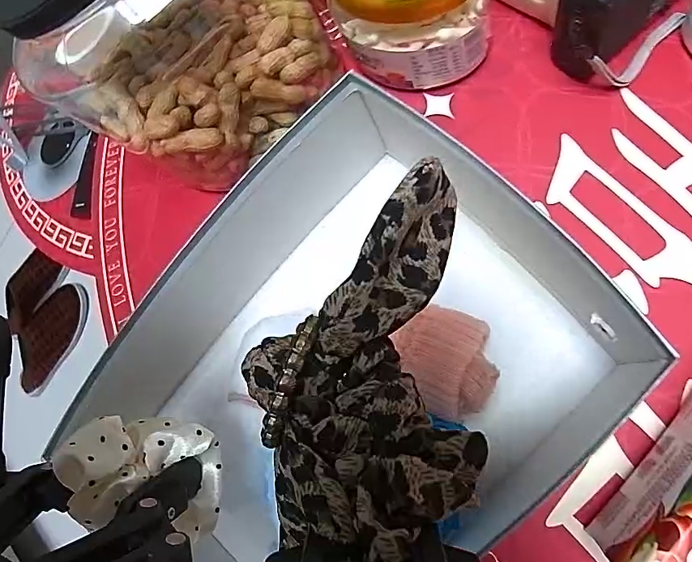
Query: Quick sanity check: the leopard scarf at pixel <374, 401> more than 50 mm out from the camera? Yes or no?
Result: yes
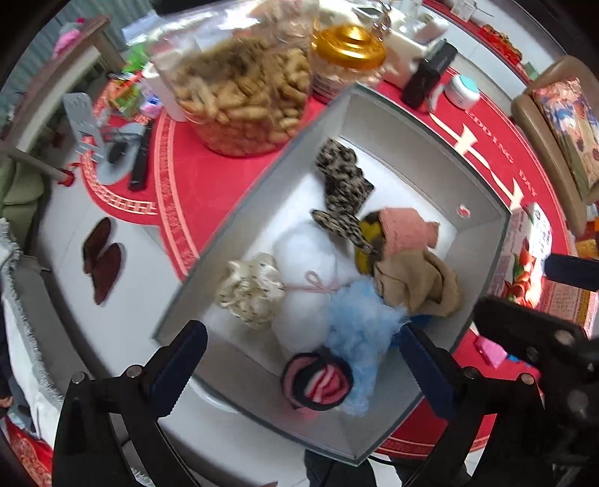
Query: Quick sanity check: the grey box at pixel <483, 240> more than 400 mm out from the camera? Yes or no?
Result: no
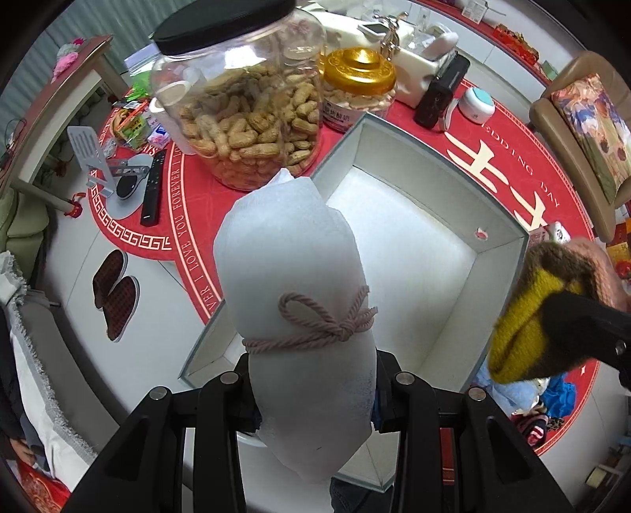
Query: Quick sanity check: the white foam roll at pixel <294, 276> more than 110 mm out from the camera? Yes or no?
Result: no
